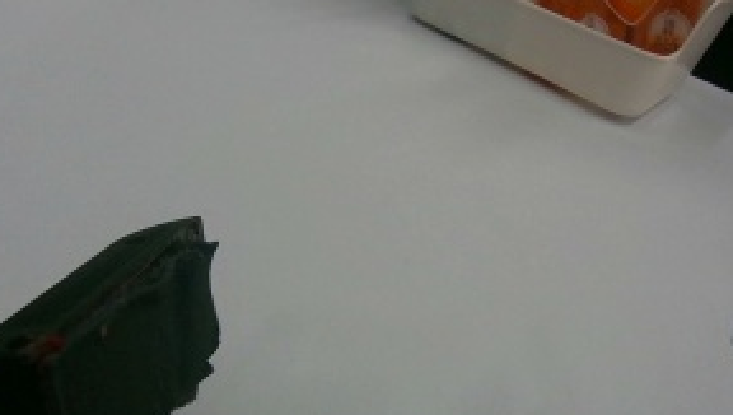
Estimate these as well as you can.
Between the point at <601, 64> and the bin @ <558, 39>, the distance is 35 mm.
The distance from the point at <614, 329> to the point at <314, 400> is 128 mm.
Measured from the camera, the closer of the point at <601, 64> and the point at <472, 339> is the point at <472, 339>.
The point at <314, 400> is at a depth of 175 mm.
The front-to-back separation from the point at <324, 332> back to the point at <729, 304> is 48 mm.
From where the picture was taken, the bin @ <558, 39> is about 379 mm away.
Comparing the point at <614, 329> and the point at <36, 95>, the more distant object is the point at <36, 95>.
